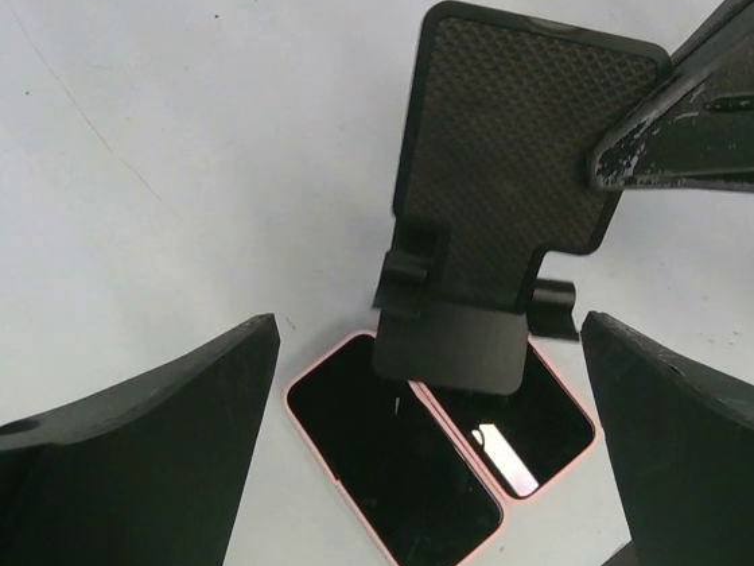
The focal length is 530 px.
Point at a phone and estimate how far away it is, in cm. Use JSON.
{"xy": [391, 456], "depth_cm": 32.8}
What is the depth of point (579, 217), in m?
0.17
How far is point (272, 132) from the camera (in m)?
0.39
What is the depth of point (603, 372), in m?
0.13
